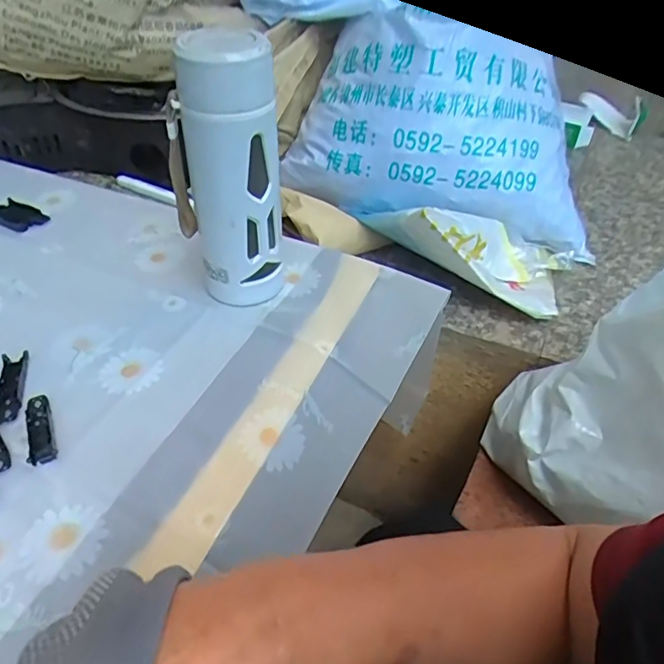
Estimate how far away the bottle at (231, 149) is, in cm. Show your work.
Endpoints: (215, 28), (233, 305)
Actual span ≈ 22.3 cm
Span in pixels = √((233 − 215)² + (305 − 28)²) = 278 px
Focal length ≈ 560 px
Distance = focal length × actual span ÷ span in pixels = 560 × 22.3 ÷ 278 = 44.9 cm
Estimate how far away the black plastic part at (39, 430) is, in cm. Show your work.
Endpoints: (40, 395), (42, 464)
Actual span ≈ 4.9 cm
Span in pixels = √((42 − 40)² + (464 − 395)²) = 69 px
Distance = focal length × actual span ÷ span in pixels = 560 × 4.9 ÷ 69 = 39.8 cm
